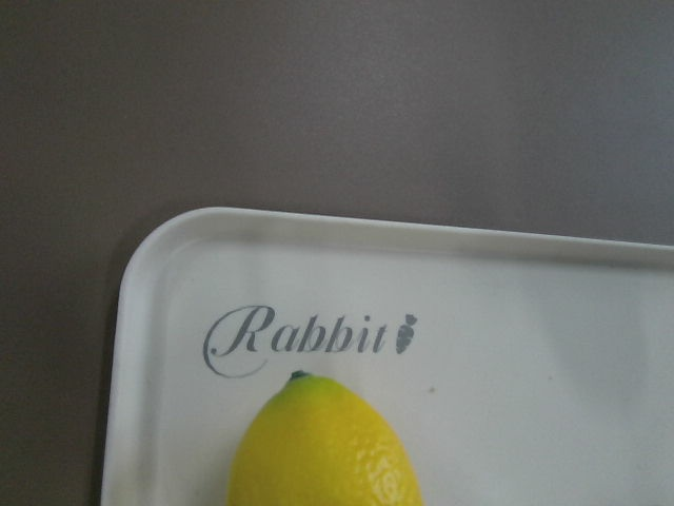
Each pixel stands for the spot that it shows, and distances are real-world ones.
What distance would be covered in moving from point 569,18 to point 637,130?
0.07 m

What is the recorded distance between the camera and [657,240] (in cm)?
26.0

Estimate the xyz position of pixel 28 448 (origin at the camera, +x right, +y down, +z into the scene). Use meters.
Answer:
(-0.105, 0.066, 0.166)

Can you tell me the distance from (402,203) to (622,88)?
0.16m

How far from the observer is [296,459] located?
0.14 metres

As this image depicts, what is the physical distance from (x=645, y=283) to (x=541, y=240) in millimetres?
70

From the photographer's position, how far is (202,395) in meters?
0.18

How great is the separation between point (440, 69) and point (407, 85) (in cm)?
2.2

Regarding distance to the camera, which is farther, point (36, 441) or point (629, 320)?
point (629, 320)

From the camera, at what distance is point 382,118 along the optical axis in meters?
0.23

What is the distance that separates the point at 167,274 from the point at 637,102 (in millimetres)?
266

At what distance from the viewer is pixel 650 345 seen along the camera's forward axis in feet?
0.80

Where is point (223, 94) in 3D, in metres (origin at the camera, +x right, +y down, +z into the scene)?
(-0.048, -0.069, 0.208)

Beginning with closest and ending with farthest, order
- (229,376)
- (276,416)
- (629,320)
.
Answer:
(276,416), (229,376), (629,320)

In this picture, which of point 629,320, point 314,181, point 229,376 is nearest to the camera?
point 229,376

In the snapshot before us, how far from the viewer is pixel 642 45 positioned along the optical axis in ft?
0.93

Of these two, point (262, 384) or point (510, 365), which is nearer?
point (262, 384)

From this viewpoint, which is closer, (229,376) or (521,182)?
(229,376)

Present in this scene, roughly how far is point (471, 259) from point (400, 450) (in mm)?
103

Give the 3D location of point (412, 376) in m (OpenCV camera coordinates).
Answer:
(0.031, 0.051, 0.206)

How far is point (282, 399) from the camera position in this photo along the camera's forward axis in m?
0.15

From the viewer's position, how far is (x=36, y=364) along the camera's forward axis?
0.17 meters

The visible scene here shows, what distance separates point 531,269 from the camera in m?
0.23
